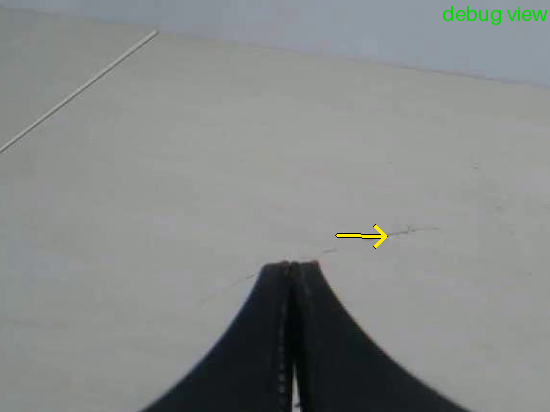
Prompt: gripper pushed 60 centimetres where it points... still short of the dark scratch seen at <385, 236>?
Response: No

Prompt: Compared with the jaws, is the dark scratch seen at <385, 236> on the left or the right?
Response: Right

